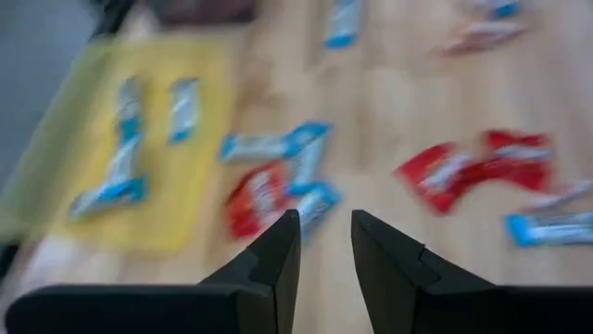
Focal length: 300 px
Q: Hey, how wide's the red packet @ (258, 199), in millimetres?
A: 68 millimetres
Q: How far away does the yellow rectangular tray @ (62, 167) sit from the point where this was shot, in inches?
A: 14.7 inches
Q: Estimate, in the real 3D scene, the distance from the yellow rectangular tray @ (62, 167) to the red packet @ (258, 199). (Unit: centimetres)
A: 25.7 centimetres
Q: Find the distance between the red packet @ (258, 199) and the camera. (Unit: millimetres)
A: 337 millimetres
